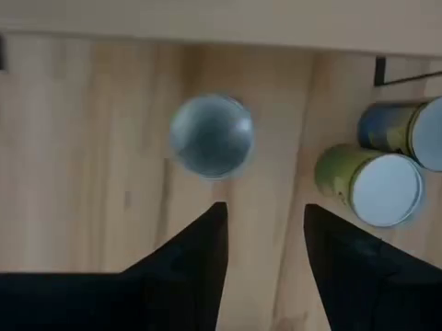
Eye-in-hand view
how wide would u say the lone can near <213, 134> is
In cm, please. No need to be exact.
7

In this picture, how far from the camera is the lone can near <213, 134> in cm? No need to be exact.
24

